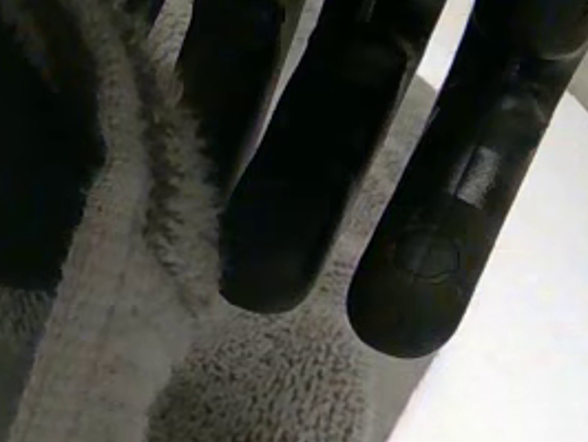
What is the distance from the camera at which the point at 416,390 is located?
0.259m

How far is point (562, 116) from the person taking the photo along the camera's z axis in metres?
0.596

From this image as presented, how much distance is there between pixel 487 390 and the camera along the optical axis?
11.35 inches

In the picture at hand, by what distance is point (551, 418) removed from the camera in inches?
12.05

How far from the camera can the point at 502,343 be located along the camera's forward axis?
317 mm

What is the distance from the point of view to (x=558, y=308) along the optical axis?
0.371 meters

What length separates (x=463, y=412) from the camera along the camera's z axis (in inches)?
10.67
